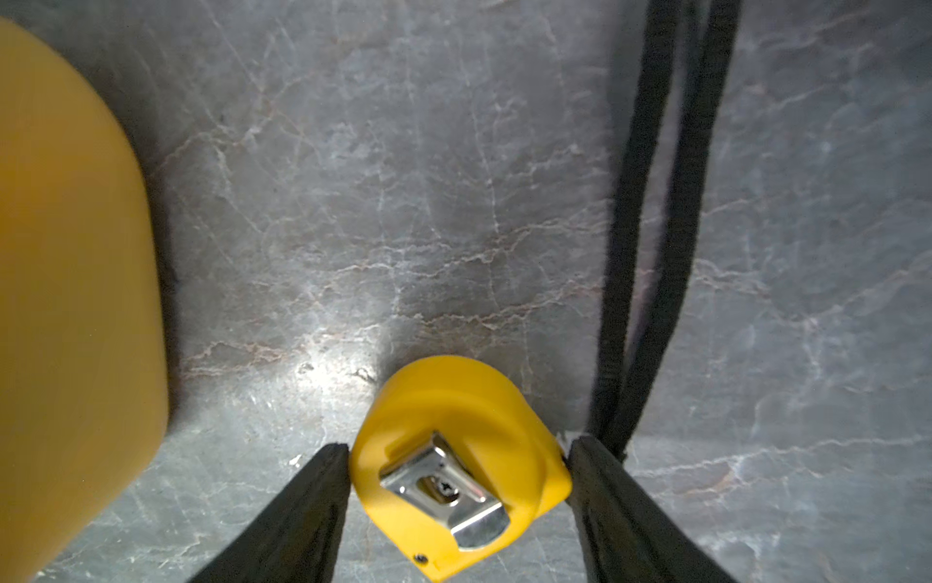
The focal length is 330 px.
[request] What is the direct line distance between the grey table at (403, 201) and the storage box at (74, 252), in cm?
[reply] Around 7.9 cm
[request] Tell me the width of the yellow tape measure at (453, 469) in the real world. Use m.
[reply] Around 0.052 m
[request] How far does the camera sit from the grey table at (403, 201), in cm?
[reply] Around 9.2 cm
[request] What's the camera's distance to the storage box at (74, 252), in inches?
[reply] Around 3.1 in
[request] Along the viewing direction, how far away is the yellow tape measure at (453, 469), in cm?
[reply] Around 8.0 cm
